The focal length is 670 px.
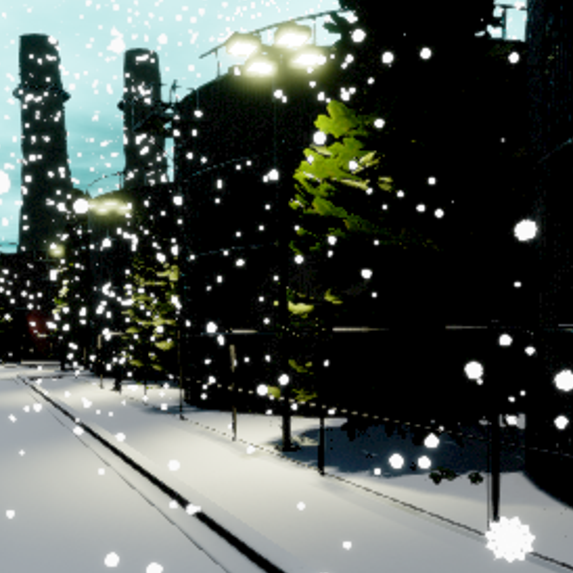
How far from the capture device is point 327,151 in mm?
19155

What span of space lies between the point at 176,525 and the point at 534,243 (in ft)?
28.3

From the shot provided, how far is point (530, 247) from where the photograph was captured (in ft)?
45.4

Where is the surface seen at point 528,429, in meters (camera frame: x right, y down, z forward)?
(5.02, 3.05, 13.70)

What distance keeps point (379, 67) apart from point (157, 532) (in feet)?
37.5

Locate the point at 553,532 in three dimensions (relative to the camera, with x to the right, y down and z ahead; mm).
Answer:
(3979, 3697, 9601)

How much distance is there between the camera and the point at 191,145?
26.3m

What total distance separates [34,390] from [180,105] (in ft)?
62.7

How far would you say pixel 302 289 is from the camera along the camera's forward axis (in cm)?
2330

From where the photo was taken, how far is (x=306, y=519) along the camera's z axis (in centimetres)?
1082

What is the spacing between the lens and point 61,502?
1238cm

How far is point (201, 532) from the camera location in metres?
10.1

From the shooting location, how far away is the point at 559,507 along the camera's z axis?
10.9 meters

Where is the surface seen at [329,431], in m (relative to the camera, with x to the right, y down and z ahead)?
(1.29, 4.45, 19.64)

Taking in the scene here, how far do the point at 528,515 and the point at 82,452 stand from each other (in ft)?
39.4

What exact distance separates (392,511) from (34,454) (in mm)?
10975

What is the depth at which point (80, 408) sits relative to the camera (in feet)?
97.1
